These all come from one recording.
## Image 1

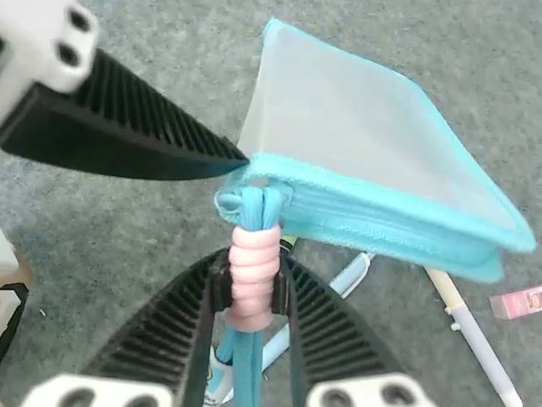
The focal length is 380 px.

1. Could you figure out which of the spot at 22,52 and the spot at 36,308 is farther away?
the spot at 36,308
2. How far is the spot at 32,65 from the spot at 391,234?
5.0 in
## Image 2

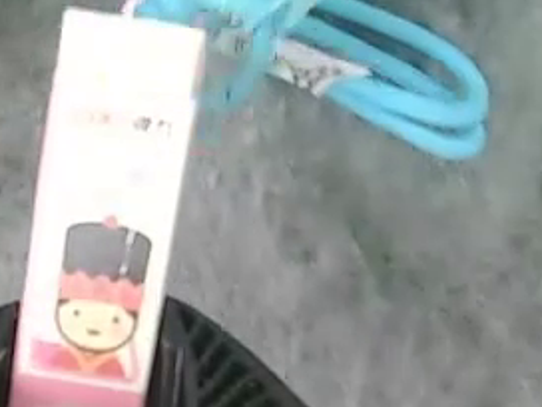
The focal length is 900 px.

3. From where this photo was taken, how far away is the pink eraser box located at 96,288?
4.6 in
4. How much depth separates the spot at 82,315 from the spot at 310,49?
4.4 in
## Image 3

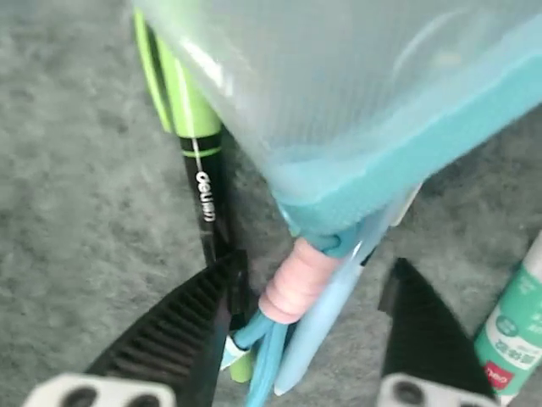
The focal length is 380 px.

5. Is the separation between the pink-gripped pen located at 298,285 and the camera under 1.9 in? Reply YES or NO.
NO
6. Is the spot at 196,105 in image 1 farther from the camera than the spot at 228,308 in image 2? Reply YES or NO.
YES
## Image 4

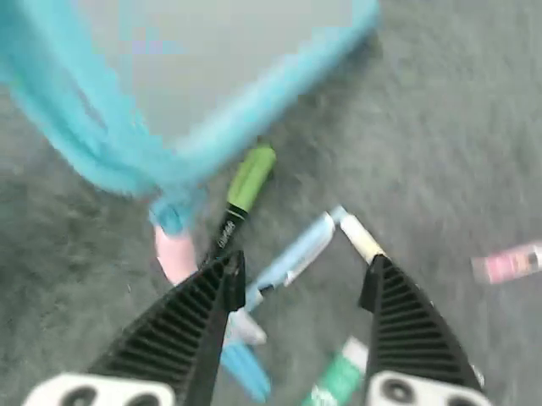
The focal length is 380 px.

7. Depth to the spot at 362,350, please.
9.4 in
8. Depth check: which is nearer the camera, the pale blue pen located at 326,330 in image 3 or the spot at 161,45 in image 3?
the spot at 161,45 in image 3
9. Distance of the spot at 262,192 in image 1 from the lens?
4.6 in
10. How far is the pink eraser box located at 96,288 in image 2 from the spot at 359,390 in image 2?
6.0 in
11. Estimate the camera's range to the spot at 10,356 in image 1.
9.2 in
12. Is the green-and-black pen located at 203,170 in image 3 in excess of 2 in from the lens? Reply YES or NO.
YES
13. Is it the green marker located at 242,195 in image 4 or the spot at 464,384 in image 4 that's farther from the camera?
the green marker located at 242,195 in image 4
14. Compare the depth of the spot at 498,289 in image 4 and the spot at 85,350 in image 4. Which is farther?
the spot at 498,289 in image 4
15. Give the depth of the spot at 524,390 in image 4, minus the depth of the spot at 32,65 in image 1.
7.2 in
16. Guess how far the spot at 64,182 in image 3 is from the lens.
4.4 in
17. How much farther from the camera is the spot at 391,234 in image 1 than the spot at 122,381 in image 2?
1.4 in
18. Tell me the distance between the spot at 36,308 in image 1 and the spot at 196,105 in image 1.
6.8 in
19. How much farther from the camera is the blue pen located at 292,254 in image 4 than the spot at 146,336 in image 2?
4.5 in
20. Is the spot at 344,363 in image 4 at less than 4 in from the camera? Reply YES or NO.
NO
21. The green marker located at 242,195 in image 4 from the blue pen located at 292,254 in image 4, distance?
1.8 in
